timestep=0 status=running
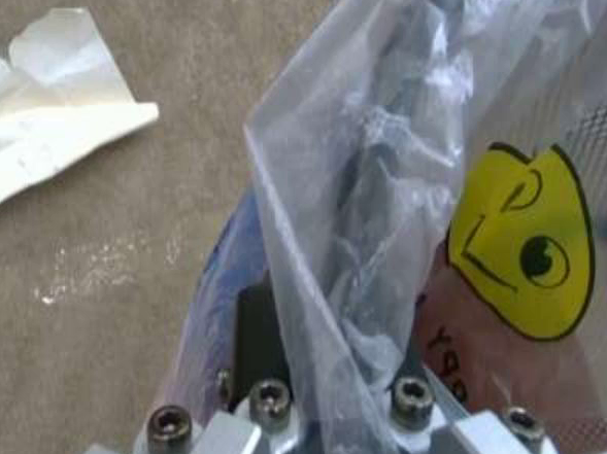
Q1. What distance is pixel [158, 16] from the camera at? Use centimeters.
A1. Depth: 62.3 centimetres.

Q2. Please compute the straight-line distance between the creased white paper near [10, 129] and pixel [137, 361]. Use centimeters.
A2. Around 20.1 centimetres, point to point.

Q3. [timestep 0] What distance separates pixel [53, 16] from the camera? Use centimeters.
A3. 45.9 centimetres or so.

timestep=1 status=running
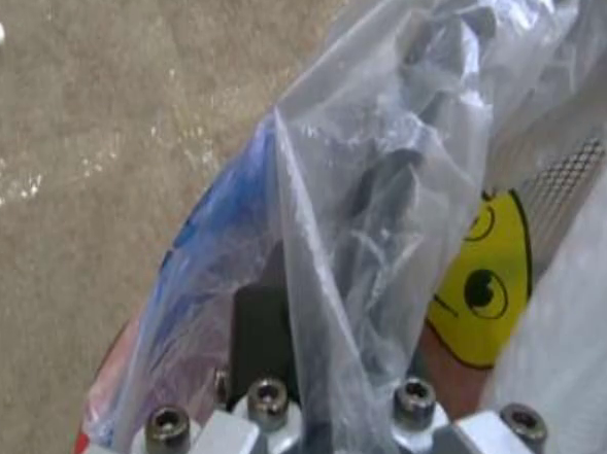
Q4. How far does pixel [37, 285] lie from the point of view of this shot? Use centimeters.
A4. Pixel [37, 285] sits about 43.5 centimetres away.

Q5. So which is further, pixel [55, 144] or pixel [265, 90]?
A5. Pixel [265, 90], it's more distant.

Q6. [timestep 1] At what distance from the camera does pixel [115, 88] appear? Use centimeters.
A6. Approximately 54.5 centimetres.

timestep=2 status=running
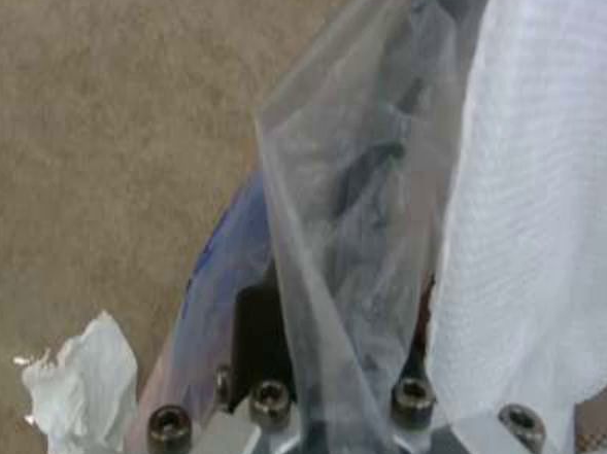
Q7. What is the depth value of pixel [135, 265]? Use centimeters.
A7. Close to 47.3 centimetres.

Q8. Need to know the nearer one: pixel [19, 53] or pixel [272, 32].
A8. pixel [19, 53]

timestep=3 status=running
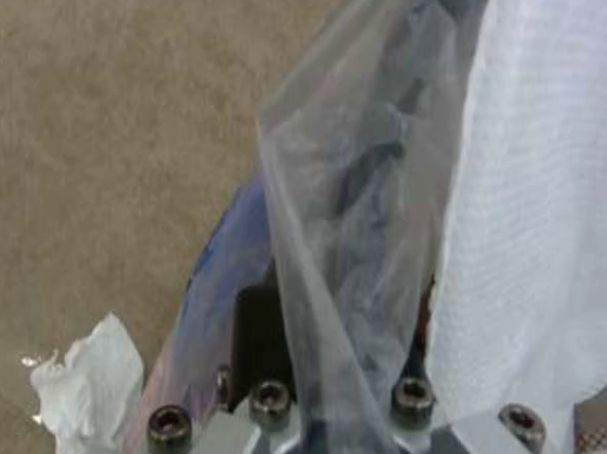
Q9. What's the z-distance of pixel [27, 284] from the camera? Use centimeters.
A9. The camera is 44.1 centimetres from pixel [27, 284].

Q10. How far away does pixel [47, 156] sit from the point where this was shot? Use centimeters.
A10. Roughly 50.3 centimetres.

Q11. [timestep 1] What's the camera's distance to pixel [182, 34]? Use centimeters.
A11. It's about 61.0 centimetres away.

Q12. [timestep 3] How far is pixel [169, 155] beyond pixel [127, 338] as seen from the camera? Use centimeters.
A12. Estimated 10.3 centimetres.

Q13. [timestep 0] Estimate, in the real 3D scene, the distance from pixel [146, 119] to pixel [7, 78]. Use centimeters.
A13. About 13.4 centimetres.

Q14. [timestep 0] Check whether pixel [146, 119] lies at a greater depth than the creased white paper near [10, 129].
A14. Yes

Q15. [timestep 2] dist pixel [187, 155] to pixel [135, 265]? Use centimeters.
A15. My estimate is 11.6 centimetres.

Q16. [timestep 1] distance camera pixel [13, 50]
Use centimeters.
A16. It's 51.2 centimetres away.

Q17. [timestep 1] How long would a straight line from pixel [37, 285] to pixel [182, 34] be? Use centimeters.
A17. Close to 29.1 centimetres.

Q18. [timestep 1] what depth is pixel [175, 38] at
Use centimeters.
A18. Close to 60.3 centimetres.

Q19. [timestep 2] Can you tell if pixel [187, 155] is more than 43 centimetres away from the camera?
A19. Yes

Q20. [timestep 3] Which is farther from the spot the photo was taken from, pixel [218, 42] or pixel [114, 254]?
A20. Probably pixel [218, 42].

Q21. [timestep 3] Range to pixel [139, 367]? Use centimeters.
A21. Roughly 43.3 centimetres.

